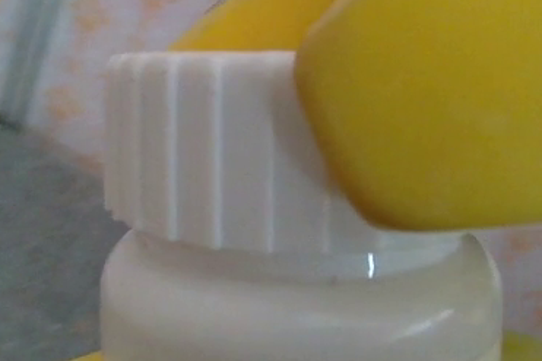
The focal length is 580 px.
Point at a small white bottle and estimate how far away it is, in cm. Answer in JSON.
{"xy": [297, 355], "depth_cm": 5.2}
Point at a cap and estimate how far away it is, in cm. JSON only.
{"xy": [209, 165], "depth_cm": 5.3}
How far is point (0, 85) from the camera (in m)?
0.717
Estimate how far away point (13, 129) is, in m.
0.736
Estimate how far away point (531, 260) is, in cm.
63.1
